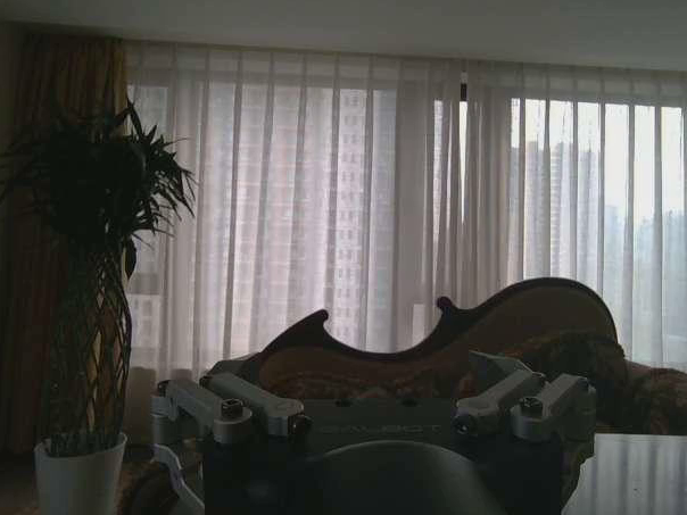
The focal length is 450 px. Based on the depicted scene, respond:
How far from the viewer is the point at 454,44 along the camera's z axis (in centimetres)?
234.4

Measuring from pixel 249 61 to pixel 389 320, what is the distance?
1.709 meters

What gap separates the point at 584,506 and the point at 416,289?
6.909 ft

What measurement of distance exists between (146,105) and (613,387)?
8.919ft

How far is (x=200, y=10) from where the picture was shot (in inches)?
81.49

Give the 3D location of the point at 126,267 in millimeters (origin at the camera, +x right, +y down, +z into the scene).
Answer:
(-969, 46, 1994)

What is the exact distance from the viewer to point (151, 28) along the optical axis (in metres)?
2.273

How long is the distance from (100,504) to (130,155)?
1361 mm

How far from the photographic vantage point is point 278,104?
8.541 feet

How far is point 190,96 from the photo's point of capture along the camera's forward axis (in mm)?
2594

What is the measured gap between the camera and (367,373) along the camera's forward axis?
1.860 meters

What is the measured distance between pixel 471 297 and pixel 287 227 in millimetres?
1144

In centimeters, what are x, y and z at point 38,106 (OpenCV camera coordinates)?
(-163.5, -81.0, 237.5)

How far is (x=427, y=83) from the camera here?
2653 mm

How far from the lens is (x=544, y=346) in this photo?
1774mm

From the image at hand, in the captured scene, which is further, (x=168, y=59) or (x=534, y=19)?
(x=168, y=59)

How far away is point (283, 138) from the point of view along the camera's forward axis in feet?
8.524

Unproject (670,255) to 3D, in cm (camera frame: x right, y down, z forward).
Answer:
(198.4, -1.4, 269.6)

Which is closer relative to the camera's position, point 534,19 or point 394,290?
point 534,19

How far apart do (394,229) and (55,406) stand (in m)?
1.824
